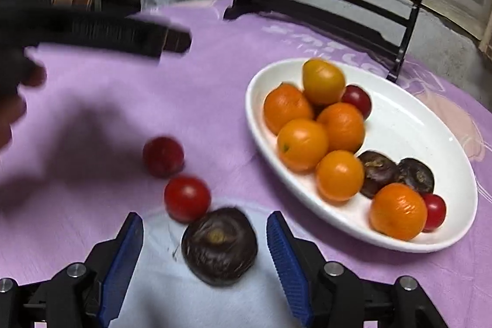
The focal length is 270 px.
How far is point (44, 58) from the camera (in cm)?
32.8
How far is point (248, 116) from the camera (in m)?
0.198
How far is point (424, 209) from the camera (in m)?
0.127
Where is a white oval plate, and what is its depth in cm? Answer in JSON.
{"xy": [424, 126], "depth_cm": 24.0}
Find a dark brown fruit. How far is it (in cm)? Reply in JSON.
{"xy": [219, 246], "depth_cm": 13.8}
